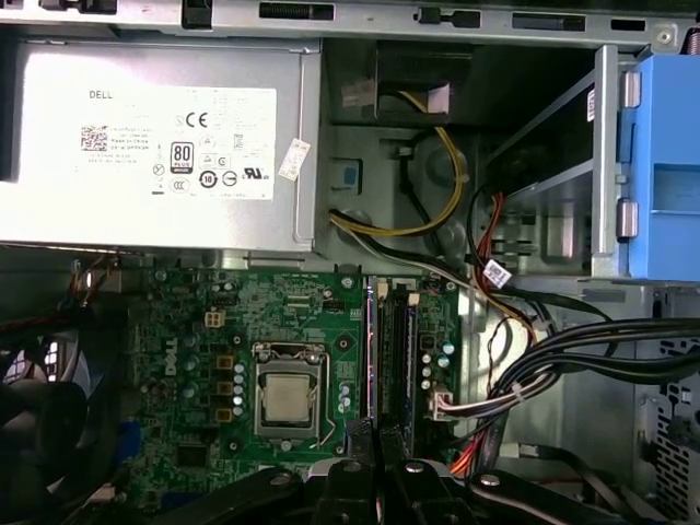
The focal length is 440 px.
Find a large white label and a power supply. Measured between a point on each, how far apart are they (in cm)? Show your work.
Large white label: at (181, 142), depth ≈ 16.4 cm
Power supply: at (66, 207), depth ≈ 16.5 cm
Gap in the image plane ≈ 5.1 cm
Depth gap = 16.5 − 16.4 = 0.1 cm
Straight-line distance = √(gap in the image plane² + depth gap²) = √(5.1² + 0.1²) = 5.1 cm
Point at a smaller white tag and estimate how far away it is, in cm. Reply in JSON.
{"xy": [292, 158], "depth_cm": 16.4}
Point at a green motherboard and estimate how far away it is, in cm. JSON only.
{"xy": [187, 351], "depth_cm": 30.4}
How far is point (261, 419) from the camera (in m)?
0.300
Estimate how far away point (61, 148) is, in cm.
16.4
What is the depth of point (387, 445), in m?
0.127
